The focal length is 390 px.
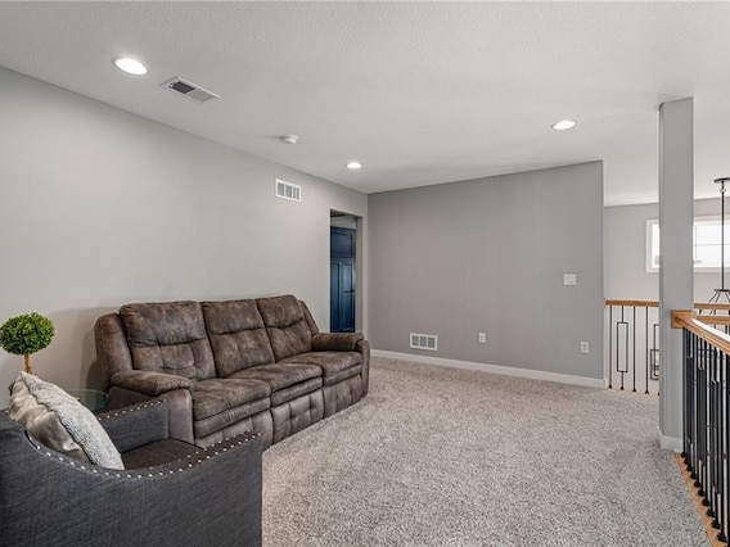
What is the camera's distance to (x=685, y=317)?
100 inches

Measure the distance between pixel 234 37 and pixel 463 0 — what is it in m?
1.17

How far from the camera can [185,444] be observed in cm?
185

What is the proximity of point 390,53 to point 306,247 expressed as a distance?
2893 millimetres

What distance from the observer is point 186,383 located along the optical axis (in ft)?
7.85

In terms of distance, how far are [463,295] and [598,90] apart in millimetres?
2998

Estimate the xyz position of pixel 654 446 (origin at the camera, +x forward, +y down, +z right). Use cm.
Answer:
(279, 123, 207)

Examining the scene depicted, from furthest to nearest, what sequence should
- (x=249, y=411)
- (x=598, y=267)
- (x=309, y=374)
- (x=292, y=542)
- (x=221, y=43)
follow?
(x=598, y=267)
(x=309, y=374)
(x=249, y=411)
(x=221, y=43)
(x=292, y=542)

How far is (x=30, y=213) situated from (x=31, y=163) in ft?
1.05

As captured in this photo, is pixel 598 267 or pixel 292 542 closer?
pixel 292 542

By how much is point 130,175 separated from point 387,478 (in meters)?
2.89

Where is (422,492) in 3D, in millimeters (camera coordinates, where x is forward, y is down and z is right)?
(2210, 1233, 322)

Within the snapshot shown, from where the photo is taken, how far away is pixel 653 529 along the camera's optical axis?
188cm

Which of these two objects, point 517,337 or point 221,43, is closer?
point 221,43

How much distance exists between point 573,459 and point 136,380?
283cm

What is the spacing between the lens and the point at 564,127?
3302 mm

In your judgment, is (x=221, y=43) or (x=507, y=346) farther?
(x=507, y=346)

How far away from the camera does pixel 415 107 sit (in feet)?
9.59

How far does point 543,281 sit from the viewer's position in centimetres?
462

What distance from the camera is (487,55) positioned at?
7.25 feet

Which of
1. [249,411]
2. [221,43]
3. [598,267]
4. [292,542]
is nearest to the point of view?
[292,542]

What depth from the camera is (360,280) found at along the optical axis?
5965 mm

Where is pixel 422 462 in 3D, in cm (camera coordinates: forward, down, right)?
(255, 123, 37)
